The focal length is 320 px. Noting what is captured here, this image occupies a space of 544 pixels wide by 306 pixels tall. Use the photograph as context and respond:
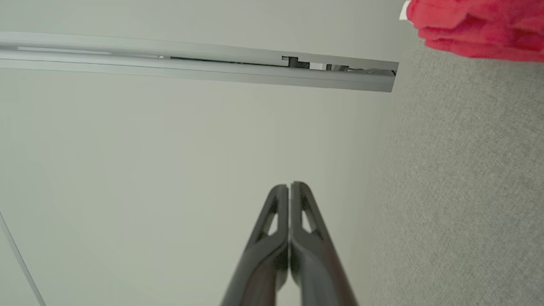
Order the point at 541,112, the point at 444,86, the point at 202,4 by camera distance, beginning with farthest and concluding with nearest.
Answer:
the point at 202,4 → the point at 444,86 → the point at 541,112

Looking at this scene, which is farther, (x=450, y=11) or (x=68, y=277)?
(x=68, y=277)

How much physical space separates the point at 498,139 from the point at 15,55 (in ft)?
2.887

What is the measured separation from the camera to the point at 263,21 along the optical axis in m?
0.650

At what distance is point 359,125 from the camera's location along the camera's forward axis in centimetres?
71.6

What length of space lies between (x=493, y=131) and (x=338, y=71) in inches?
20.66

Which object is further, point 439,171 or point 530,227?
point 439,171

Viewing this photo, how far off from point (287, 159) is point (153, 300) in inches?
24.26

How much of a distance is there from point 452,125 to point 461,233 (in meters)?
0.078

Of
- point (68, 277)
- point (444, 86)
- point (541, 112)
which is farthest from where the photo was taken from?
point (68, 277)

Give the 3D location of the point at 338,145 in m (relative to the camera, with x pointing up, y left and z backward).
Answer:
(0.017, -0.155, -0.740)

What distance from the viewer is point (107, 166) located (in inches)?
31.22

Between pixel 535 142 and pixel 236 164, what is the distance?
66.6cm

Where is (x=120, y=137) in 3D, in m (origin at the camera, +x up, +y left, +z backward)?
(0.036, 0.354, -0.762)

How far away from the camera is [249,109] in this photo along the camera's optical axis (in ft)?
2.382

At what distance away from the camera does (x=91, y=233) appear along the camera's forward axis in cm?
87.4

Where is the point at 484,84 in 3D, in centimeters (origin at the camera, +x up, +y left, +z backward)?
(4.2, -13.1, -18.9)

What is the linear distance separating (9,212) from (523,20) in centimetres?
111.3

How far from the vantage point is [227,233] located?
85.3 centimetres

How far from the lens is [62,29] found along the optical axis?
0.677m

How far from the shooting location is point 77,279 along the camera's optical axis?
3.091 feet

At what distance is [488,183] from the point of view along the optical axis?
182 mm

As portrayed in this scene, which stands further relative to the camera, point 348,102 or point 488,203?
point 348,102
